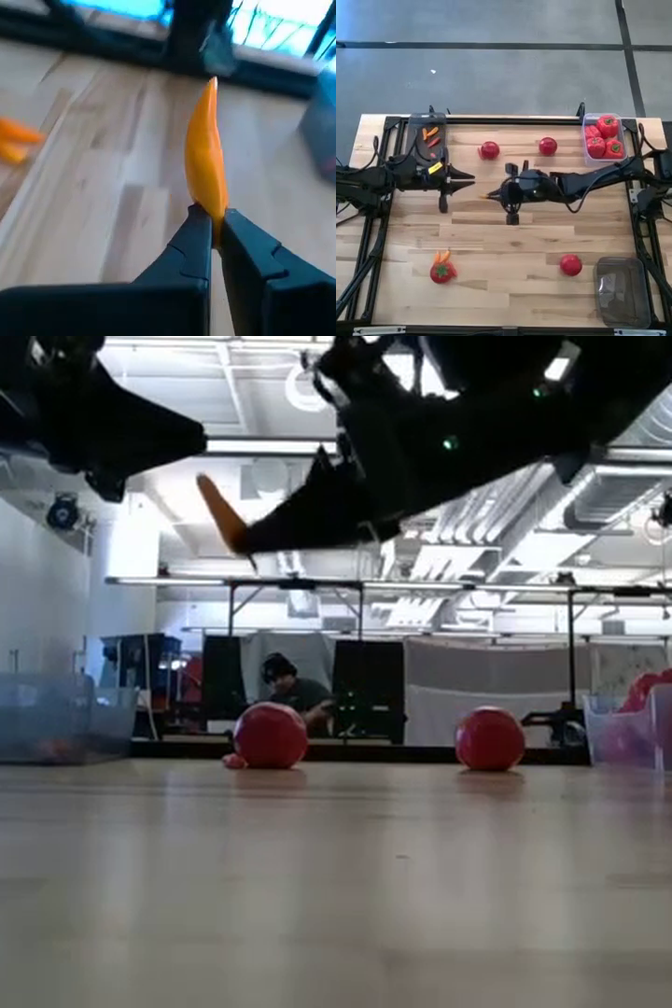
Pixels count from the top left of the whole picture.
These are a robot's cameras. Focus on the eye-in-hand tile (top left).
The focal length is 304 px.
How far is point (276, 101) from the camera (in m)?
0.466
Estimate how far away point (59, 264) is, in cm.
22.8
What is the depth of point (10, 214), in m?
0.247
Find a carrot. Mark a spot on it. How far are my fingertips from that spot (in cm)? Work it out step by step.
Where the fingertips would meet: pixel (221, 221), depth ≈ 10.9 cm
Carrot: pixel (205, 163), depth ≈ 10.6 cm
Ahead = object depth − fingertip depth = 10.6 − 10.9 = -0.3 cm
Right of the fingertips ≈ -0.6 cm
Down from the fingertips ≈ -2.1 cm
Distance = √(ahead² + right² + down²) = √((-0.3)² + (-0.6)² + (-2.1)²) = 2.2 cm
